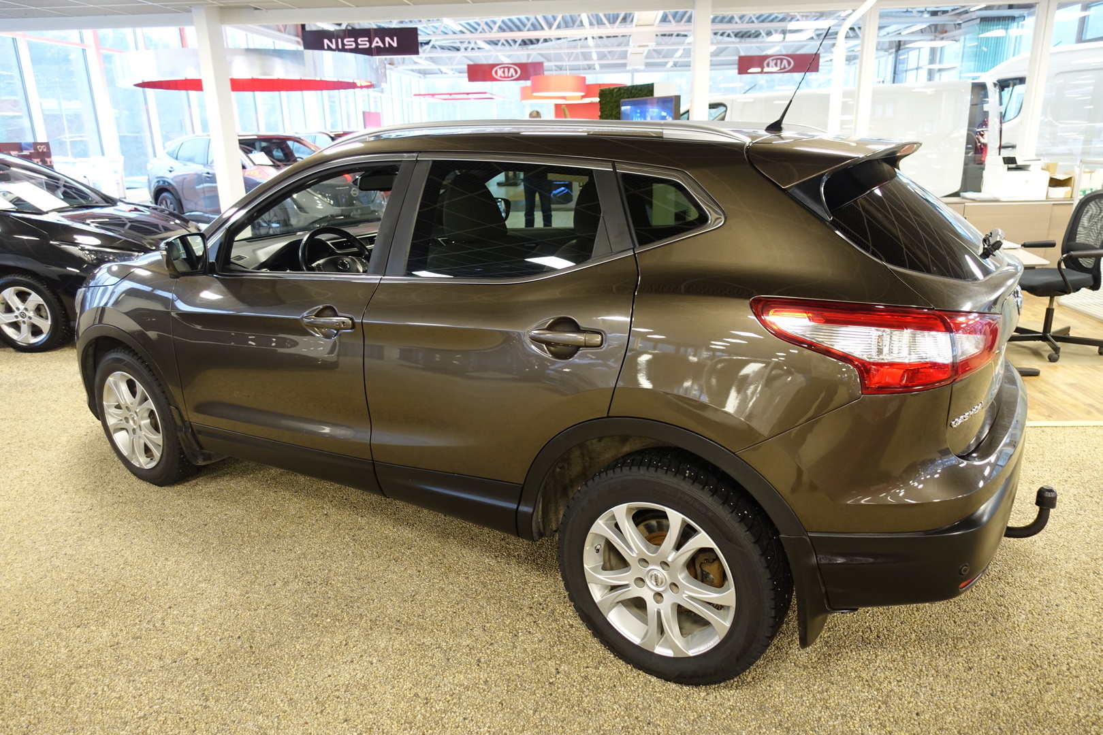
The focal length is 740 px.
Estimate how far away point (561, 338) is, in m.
2.03
